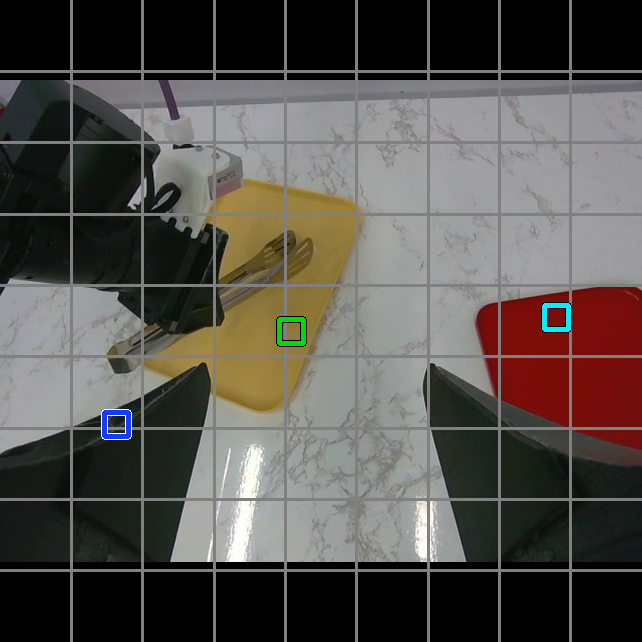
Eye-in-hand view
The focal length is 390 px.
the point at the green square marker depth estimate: 19.1in
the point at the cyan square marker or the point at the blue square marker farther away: The point at the cyan square marker
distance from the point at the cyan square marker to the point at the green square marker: 12.0in
